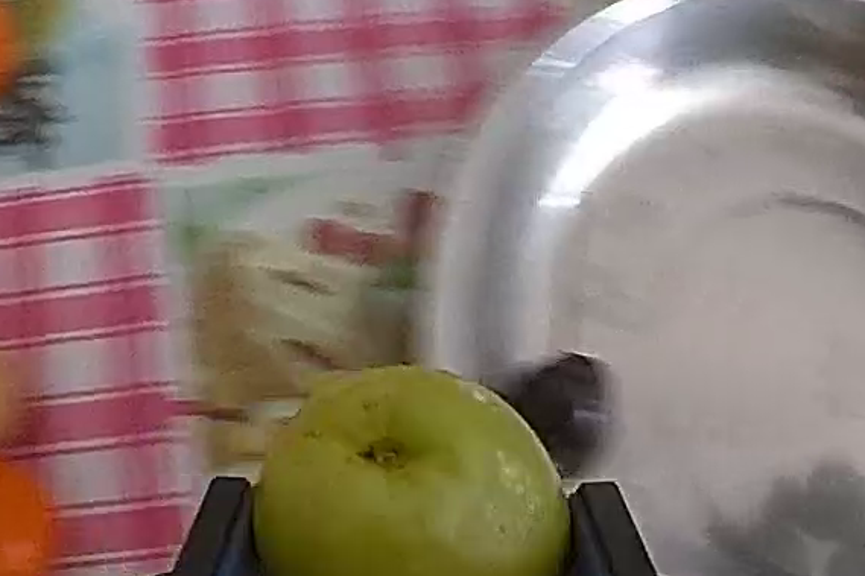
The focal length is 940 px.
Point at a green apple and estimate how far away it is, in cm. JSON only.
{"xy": [409, 517], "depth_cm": 9.7}
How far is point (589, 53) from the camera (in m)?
0.226
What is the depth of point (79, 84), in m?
0.237
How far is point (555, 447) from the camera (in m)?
0.196
